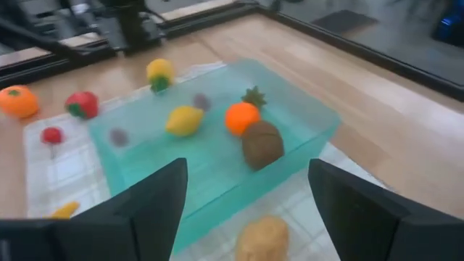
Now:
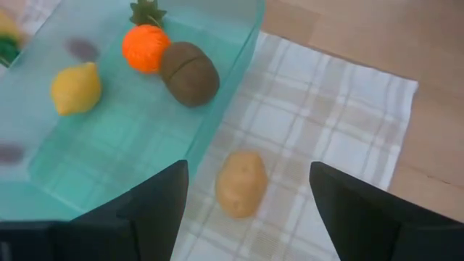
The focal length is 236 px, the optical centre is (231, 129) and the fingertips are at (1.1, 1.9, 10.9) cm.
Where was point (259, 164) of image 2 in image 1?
[284, 234]
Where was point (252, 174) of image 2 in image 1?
[273, 240]
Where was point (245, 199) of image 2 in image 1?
[258, 257]
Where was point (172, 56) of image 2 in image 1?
[255, 127]
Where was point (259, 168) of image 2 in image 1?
[282, 238]
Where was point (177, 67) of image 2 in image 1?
[256, 135]
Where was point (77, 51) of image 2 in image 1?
[198, 101]
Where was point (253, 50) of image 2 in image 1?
[317, 154]
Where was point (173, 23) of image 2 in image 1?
[267, 112]
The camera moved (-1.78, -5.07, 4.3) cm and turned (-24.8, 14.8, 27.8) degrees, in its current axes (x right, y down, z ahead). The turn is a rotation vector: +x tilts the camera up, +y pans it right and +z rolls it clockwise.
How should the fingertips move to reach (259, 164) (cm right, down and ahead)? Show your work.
Match in image 1: (284, 234)
Lens distortion: small
Without the rotation = (284, 234) rotated by (24.8, -14.8, -27.8) degrees = (237, 109)
Disparity in y = 109 - 164 = -55 px
Pixels from centre = 109 - 129 = -20 px
Depth = (focal length · move down - pixels from centre · move ahead) / disparity = (236 · (-5.07) - (-20) · 4.3) / (-55) = (-1196.52 - (-86)) / (-55) = -1110.52 / (-55) = 20.2 cm
Right of the camera = (x - centre x) · depth / focal length = (259 - 231) · 20.2 / 236 = 2.4 cm
Down from the camera = (y - centre y) · depth / focal length = (164 - 129) · 20.2 / 236 = 3.0 cm
Offset = (right, down, depth) - fingertips = (2.4, 3.0, 20.2) - (1.1, 1.9, 10.9) = (1.3, 1.1, 9.3) cm
Would the fingertips close on that exact spot? no
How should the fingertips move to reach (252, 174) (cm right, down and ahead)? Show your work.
Match in image 1: (273, 240)
Lens distortion: small
Without the rotation = (273, 240) rotated by (24.8, -14.8, -27.8) degrees = (231, 118)
Disparity in y = 118 - 174 = -56 px
Pixels from centre = 118 - 129 = -11 px
Depth = (focal length · move down - pixels from centre · move ahead) / disparity = (236 · (-5.07) - (-11) · 4.3) / (-56) = (-1196.52 - (-47.3)) / (-56) = -1149.22 / (-56) = 20.5 cm
Right of the camera = (x - centre x) · depth / focal length = (252 - 231) · 20.5 / 236 = 1.8 cm
Down from the camera = (y - centre y) · depth / focal length = (174 - 129) · 20.5 / 236 = 3.9 cm
Offset = (right, down, depth) - fingertips = (1.8, 3.9, 20.5) - (1.1, 1.9, 10.9) = (0.7, 2.0, 9.6) cm
Would the fingertips close on that exact spot? no
